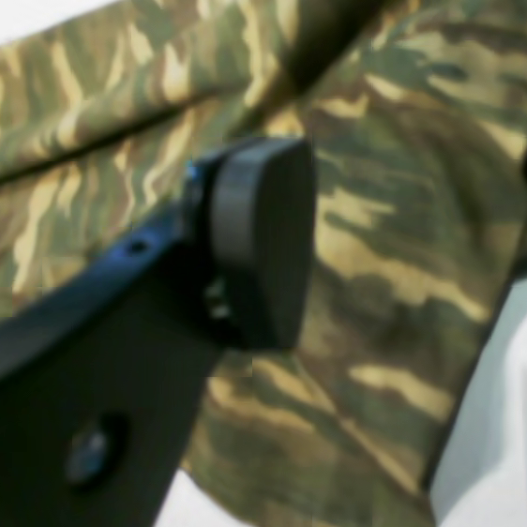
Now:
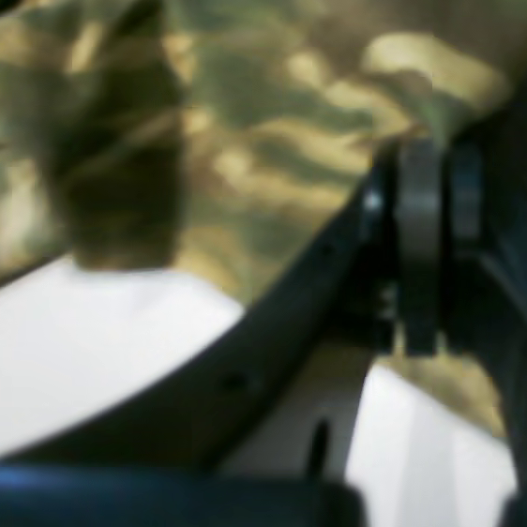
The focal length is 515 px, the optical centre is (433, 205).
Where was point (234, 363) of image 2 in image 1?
on the gripper
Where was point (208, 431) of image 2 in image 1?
on the gripper
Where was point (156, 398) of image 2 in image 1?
on the gripper
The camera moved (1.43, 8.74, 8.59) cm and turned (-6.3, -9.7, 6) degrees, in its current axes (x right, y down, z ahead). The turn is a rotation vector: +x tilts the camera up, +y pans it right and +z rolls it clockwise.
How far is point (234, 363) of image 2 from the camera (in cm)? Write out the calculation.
In image 1: it moves with the camera, so can't triangulate
Depth ~ 6.0 cm
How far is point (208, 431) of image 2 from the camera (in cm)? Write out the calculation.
In image 1: it moves with the camera, so can't triangulate
Depth ~ 5.0 cm
